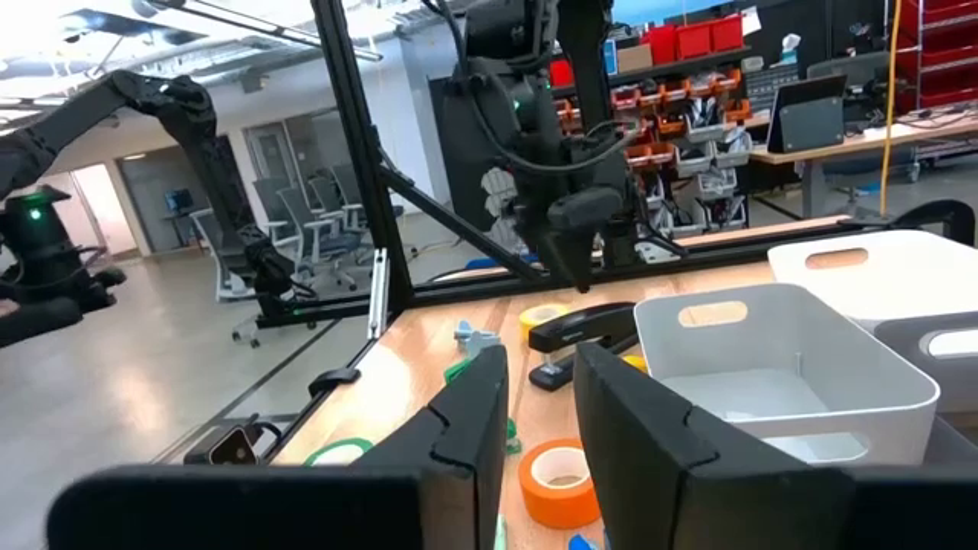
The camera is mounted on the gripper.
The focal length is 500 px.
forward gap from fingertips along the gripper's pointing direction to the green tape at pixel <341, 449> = 242 millimetres
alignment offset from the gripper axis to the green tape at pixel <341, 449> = Left by 136 millimetres, down by 225 millimetres
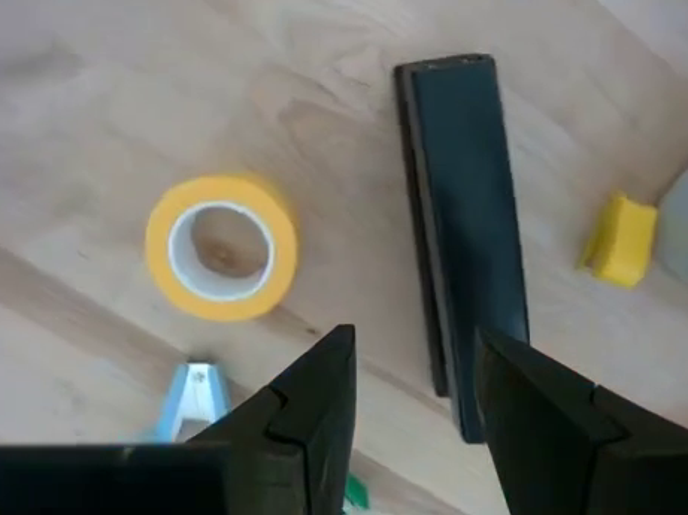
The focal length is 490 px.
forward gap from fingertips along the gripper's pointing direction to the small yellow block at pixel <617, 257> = 100 millimetres
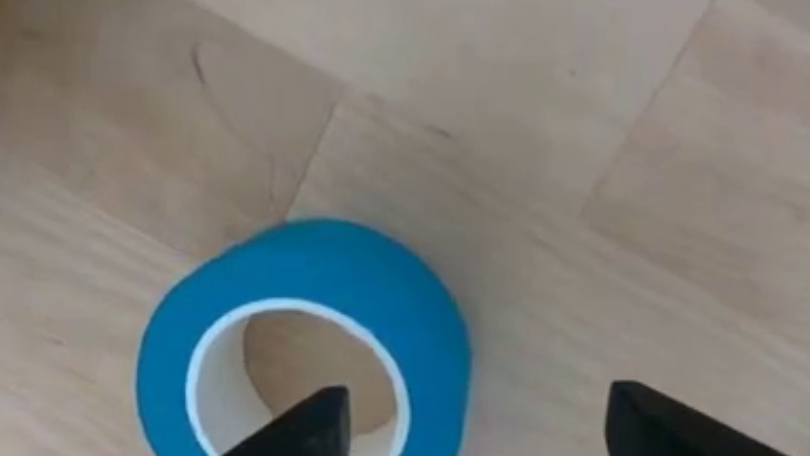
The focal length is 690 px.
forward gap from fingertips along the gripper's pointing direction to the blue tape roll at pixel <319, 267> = 22 millimetres
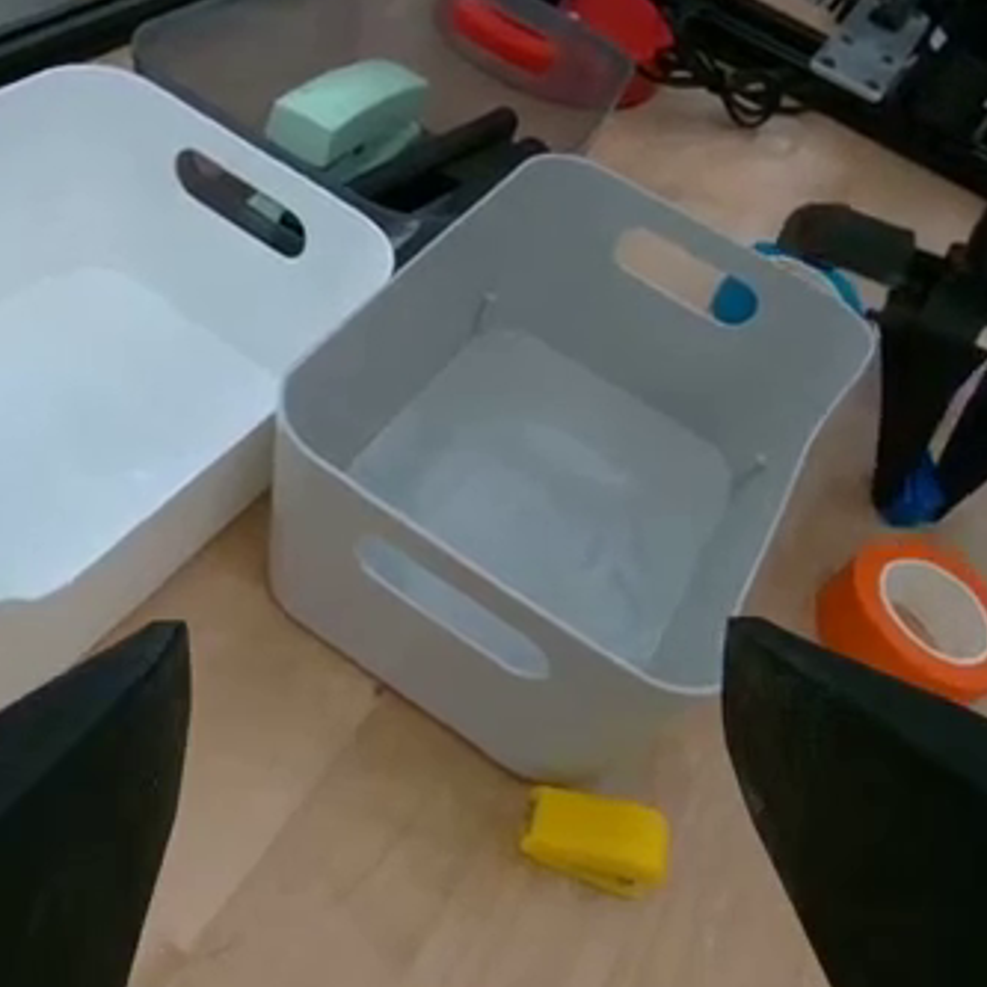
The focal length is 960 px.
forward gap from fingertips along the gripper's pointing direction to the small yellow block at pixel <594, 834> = 115 millimetres
